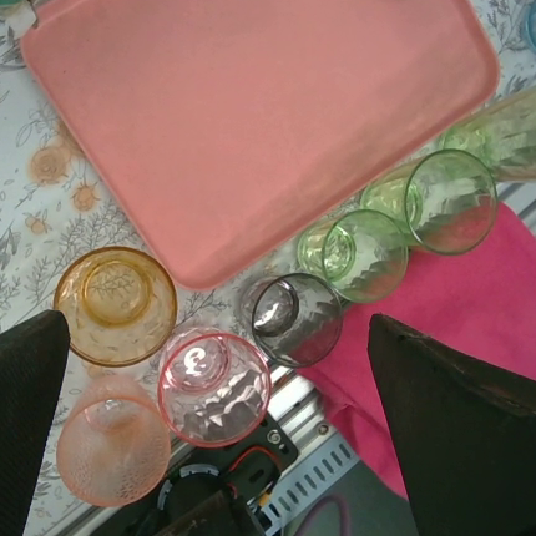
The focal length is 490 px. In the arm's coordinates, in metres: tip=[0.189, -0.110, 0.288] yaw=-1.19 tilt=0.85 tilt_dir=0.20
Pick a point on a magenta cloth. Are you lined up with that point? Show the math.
Magenta cloth: pixel (500, 303)
Where the gripper would land if it went straight down: (165, 278)
Error right in the image ≈ 0.315 m
Error up in the image ≈ -0.032 m
Image right, in the arm's axes = (cos(yaw), sin(yaw)) = (cos(-1.19), sin(-1.19)) = (0.372, -0.928)
Image up, in the arm's axes = (-sin(yaw), cos(yaw)) = (0.928, 0.372)
Move = error right × image right + error up × image up = 0.315 × (0.372, -0.928) + (-0.032) × (0.928, 0.372) = (0.087, -0.304) m
New position = tip + move = (0.189, -0.110) + (0.087, -0.304) = (0.276, -0.414) m
Distance to move = √(0.087² + (-0.304)²) = 0.316 m
Lined up (within 0.02 m)? 0.316 ≥ 0.02, so no
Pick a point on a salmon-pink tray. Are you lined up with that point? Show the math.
Salmon-pink tray: pixel (234, 95)
Where the gripper would land if it went straight down: (165, 278)
Error right in the image ≈ 0.068 m
Error up in the image ≈ 0.155 m
Image right, in the arm's axes = (cos(yaw), sin(yaw)) = (cos(-1.19), sin(-1.19)) = (0.372, -0.928)
Image up, in the arm's axes = (-sin(yaw), cos(yaw)) = (0.928, 0.372)
Move = error right × image right + error up × image up = 0.068 × (0.372, -0.928) + 0.155 × (0.928, 0.372) = (0.169, -0.005) m
New position = tip + move = (0.189, -0.110) + (0.169, -0.005) = (0.358, -0.115) m
Distance to move = √(0.169² + (-0.005)²) = 0.169 m
Lined up (within 0.02 m)? 0.169 ≥ 0.02, so no
